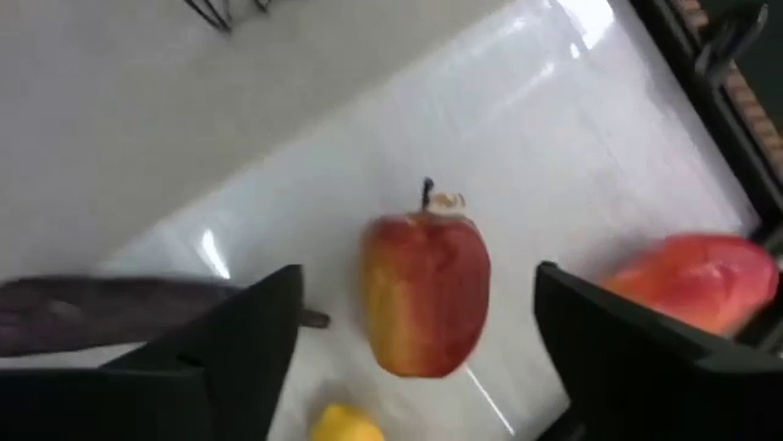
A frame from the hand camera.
<question>3 cm of clearance, enough for the red-yellow apple? (Y/N)</question>
<answer>N.</answer>
<question>How far off is the red pepper located at (x=691, y=281) from the red-yellow apple located at (x=425, y=292) (centimeters)? Answer in a sentence.</question>
<answer>Between the red-yellow apple and the red pepper, the distance is 16.6 cm.</answer>
